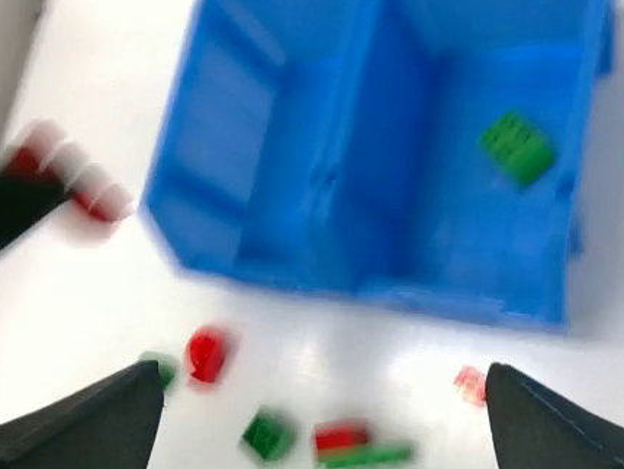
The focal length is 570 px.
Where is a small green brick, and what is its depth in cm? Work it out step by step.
Location: (267, 437)
Edges: (252, 421), (286, 453)
Size in pixels = sqrt((286 - 252)**2 + (453 - 421)**2) = 47 px
Real size ~ 3.7 cm
Distance = focal length * real size / size in pixels = 570 * 3.7 / 47 = 44.9 cm
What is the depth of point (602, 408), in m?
0.363
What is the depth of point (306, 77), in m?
0.517
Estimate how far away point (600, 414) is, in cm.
36.3
